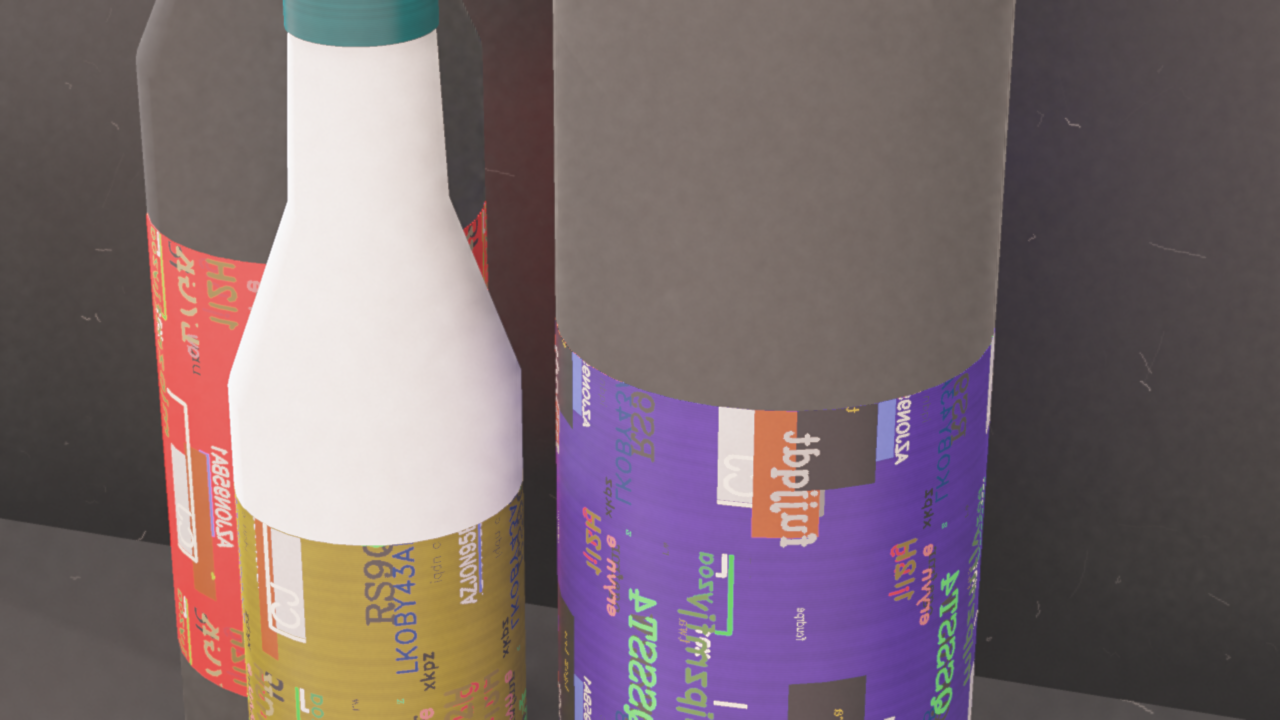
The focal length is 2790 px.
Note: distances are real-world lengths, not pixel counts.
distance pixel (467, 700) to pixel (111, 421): 24.0 centimetres.
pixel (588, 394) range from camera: 54.3 centimetres.
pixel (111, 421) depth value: 78.5 centimetres.
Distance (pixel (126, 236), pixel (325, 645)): 22.4 centimetres.
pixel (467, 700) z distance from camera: 58.0 centimetres.
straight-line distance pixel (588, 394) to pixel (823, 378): 5.0 centimetres.
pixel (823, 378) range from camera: 52.0 centimetres.
